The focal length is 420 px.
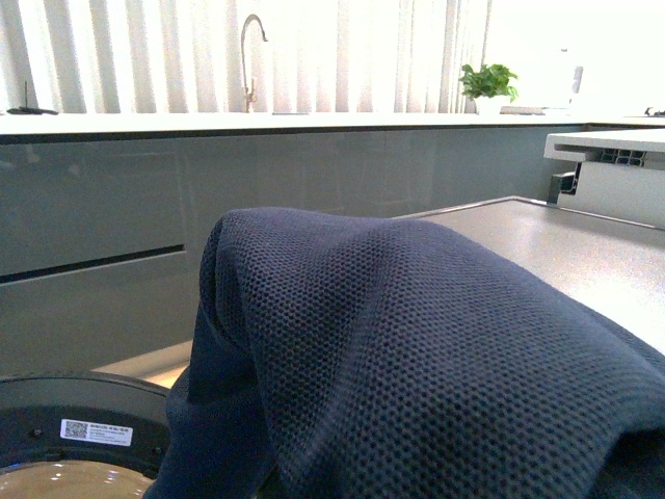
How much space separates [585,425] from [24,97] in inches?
74.36

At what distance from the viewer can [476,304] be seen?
0.220 feet

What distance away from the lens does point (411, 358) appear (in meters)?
0.06

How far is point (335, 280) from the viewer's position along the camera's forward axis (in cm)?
7.0

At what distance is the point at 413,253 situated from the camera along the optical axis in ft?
0.24

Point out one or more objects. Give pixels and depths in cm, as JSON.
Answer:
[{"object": "clothes", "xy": [416, 355], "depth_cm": 6.0}]

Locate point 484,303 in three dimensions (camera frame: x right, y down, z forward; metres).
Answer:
(0.025, 0.008, 0.068)

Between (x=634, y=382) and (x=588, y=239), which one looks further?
(x=588, y=239)

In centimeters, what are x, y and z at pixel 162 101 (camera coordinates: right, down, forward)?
(-69.1, -62.0, 166.6)

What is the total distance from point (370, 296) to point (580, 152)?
76.2 cm

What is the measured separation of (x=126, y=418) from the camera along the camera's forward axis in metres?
0.44

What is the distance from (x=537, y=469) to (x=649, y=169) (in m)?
0.73

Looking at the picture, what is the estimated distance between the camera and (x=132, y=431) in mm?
443

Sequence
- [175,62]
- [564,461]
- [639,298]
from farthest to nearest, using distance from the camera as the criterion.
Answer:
[175,62]
[639,298]
[564,461]

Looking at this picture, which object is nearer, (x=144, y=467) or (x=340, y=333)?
(x=340, y=333)

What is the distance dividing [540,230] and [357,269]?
0.58 m

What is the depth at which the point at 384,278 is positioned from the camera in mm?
68

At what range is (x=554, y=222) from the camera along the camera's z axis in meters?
0.61
